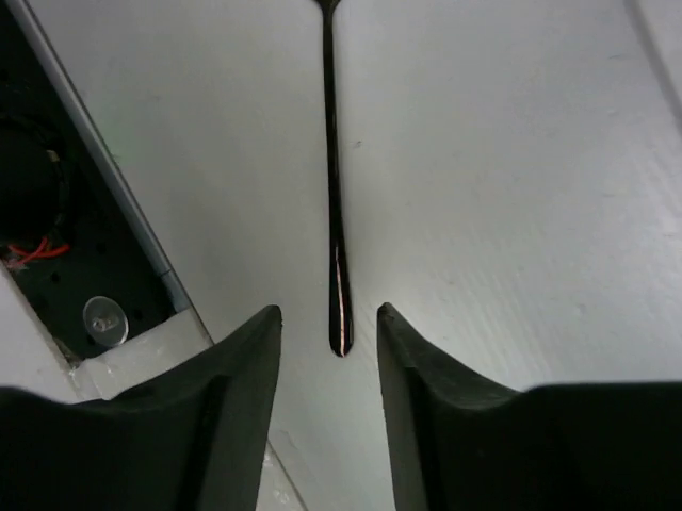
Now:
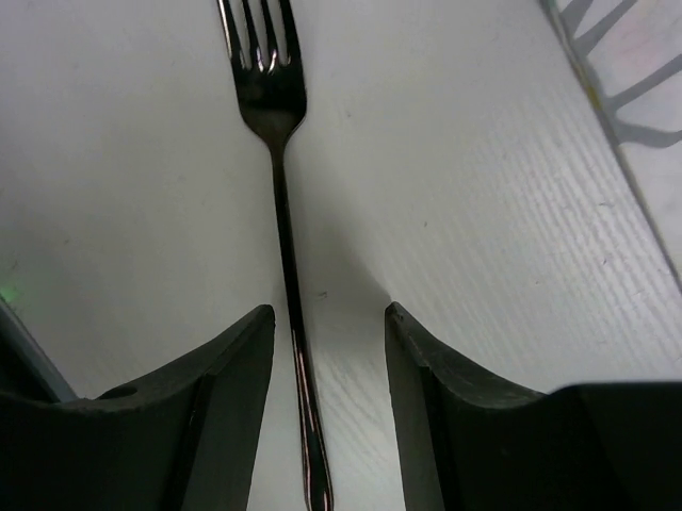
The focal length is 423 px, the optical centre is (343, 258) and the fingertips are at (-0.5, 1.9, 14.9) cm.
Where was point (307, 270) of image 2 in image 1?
[345, 127]
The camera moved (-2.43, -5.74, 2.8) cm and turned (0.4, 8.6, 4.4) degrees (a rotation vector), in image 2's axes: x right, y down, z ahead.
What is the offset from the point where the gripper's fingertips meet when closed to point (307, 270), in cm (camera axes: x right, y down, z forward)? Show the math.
Match in image 1: (345, 127)
Lens distortion: small
With the camera's turn undone = (345, 127) rotated by (-0.4, -8.6, -4.4) degrees = (271, 131)
Disparity in y = 131 − 270 = -139 px
Pixels from centre = 131 − 258 = -127 px
Depth = (focal length × move down − pixels from centre × move ahead) ÷ disparity = (423 × (-5.74) − (-127) × 2.8) ÷ (-139) = (-2428.02 − (-355.6)) ÷ (-139) = -2072.42 ÷ (-139) = 14.9 cm
Right of the camera = (x − centre x) × depth ÷ focal length = (307 − 343) × 14.9 ÷ 423 = -1.3 cm
Down from the camera = (y − centre y) × depth ÷ focal length = (270 − 258) × 14.9 ÷ 423 = 0.4 cm
Offset = (right, down, depth) − fingertips = (-1.3, 0.4, 14.9) − (-0.5, 1.9, 14.9) = (-0.8, -1.5, 0.0) cm
Between the fingers? maybe
